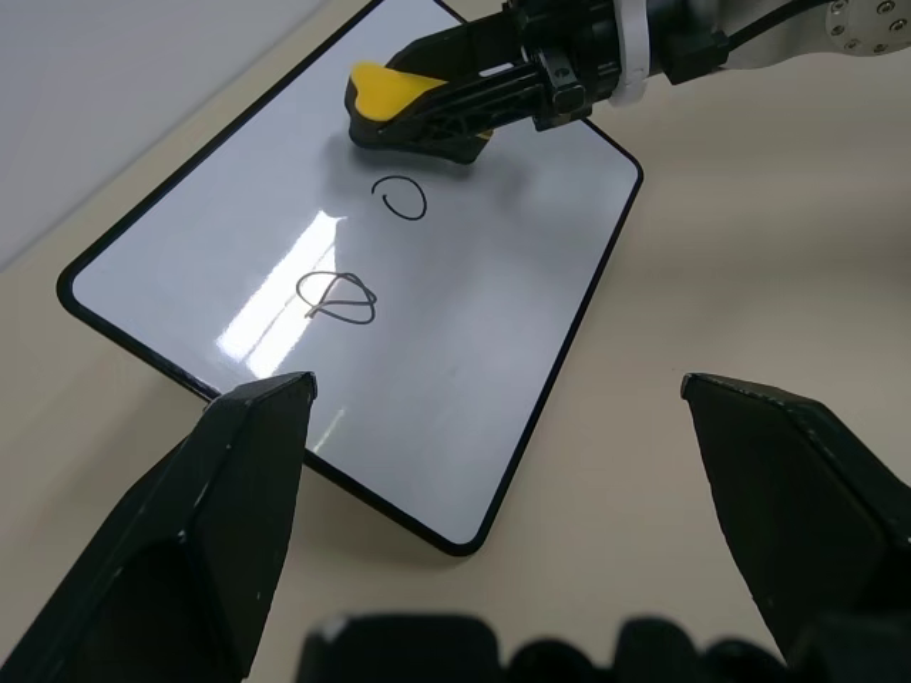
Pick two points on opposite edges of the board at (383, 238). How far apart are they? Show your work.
True size ≈ 19.2 cm
Opposite edges: (218, 133), (564, 355)
Apparent size = √((564 - 218)² + (355 - 133)²) = 411 px
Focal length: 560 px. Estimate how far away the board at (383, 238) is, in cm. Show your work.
Depth = focal length · true size / apparent size = 560 · 19.2 / 411 = 26.2 cm
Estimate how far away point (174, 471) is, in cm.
6.5
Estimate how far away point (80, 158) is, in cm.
36.2
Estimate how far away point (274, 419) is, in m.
0.084
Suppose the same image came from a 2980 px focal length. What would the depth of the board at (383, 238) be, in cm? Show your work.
Depth = focal length · true size / apparent size = 2980 · 19.2 / 411 = 139.2 cm
